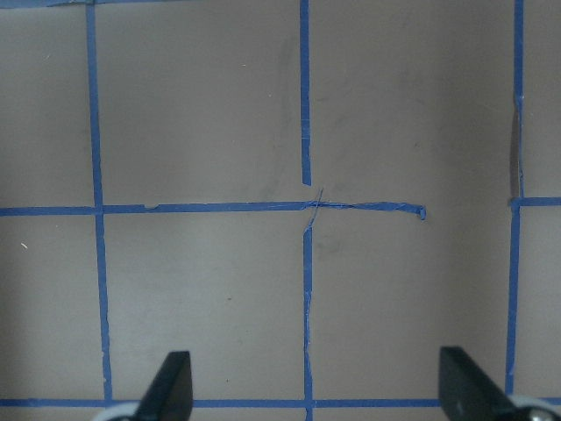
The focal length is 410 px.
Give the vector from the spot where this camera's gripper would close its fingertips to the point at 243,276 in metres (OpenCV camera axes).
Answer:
(-0.057, 0.018, 0.318)

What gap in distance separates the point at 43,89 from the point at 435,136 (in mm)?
453

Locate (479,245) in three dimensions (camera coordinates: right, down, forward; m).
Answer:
(0.227, 0.038, 0.467)

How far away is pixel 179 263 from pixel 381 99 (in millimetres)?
300

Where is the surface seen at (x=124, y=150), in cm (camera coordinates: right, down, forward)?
(-18.3, -7.1, 47.2)

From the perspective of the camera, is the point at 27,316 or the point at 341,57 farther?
the point at 27,316

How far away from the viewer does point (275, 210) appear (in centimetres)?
47.2

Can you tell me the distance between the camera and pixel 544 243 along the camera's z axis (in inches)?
18.29

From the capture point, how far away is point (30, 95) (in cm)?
47.0

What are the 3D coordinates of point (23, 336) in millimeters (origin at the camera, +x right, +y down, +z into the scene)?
(-314, 151, 492)

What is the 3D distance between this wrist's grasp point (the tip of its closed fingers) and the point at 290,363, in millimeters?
347

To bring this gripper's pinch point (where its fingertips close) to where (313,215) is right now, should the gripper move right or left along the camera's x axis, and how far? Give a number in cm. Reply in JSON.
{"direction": "right", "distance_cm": 2.4}

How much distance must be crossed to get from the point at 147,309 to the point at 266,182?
8.16 inches

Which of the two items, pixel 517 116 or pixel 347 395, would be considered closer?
pixel 517 116

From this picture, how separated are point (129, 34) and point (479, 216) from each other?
44.9 centimetres

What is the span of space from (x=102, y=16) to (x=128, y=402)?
455 millimetres

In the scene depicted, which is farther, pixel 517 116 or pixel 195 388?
pixel 195 388

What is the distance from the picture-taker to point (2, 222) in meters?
0.48

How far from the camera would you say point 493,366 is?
0.48 meters

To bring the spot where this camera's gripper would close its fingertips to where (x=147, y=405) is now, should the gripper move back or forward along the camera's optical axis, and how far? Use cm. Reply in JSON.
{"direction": "back", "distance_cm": 4.9}

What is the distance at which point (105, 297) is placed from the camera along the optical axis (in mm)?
486

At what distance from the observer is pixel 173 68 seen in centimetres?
46.3

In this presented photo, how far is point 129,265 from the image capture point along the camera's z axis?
18.97 inches

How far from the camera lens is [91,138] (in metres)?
0.47

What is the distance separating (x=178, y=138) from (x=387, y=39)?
0.26 metres
